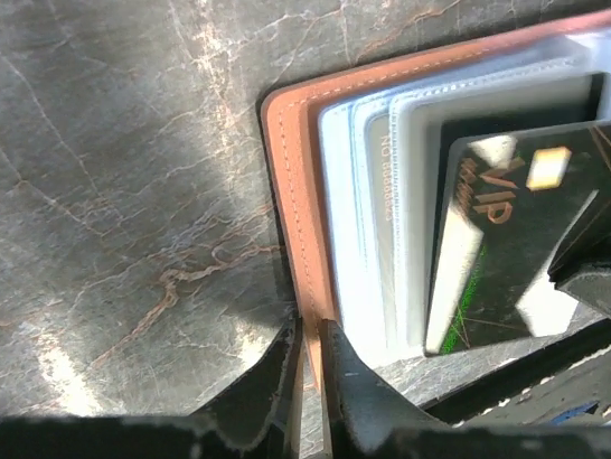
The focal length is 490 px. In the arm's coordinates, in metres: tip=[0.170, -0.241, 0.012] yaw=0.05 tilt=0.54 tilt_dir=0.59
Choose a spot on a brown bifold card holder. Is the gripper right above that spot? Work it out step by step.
Brown bifold card holder: pixel (308, 241)
Where the gripper would land: (302, 318)
Gap right in the image ≈ 0.000 m
Gap up in the image ≈ 0.032 m
Image right, in the arm's axes = (cos(yaw), sin(yaw)) = (cos(0.05), sin(0.05)) = (0.999, 0.050)
Image up, in the arm's axes = (-sin(yaw), cos(yaw)) = (-0.050, 0.999)
Move = gap right · image right + gap up · image up = 0.000 · (0.999, 0.050) + 0.032 · (-0.050, 0.999) = (-0.002, 0.032) m
Goal = tip + move = (0.170, -0.241) + (-0.002, 0.032) = (0.168, -0.209) m
Distance to move = √((-0.002)² + 0.032²) = 0.032 m
Lined up (within 0.02 m)? 0.032 ≥ 0.02, so no
